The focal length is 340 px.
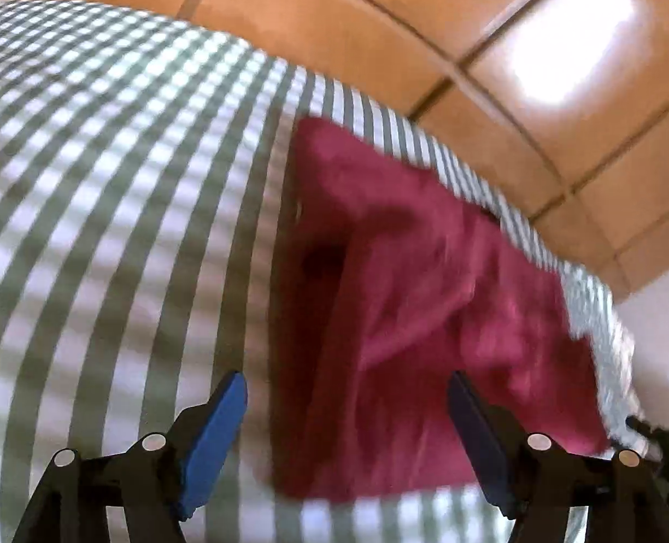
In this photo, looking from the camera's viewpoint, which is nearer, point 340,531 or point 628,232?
point 340,531

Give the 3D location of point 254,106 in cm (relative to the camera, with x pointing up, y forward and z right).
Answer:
(15.7, 28.7, -7.6)

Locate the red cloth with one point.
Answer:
[404, 308]

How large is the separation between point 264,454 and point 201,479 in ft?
0.244

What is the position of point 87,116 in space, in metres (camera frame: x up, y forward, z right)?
(0.111, 0.170, -0.174)

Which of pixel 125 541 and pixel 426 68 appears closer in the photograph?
pixel 125 541

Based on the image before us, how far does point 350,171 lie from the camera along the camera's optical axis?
265mm

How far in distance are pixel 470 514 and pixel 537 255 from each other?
0.494 meters

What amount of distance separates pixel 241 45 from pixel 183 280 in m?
0.328

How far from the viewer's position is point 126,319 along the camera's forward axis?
0.131 metres

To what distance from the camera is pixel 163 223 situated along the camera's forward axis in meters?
0.170

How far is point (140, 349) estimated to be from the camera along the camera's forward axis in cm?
12.8

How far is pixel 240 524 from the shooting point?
10.6cm

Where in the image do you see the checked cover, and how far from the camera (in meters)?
(76, 199), 0.143 meters

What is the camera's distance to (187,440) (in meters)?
0.069

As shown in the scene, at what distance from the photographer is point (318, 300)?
0.647 feet

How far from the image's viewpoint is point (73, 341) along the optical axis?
0.110m

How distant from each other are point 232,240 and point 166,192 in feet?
0.171

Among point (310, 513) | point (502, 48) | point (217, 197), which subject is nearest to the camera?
point (310, 513)
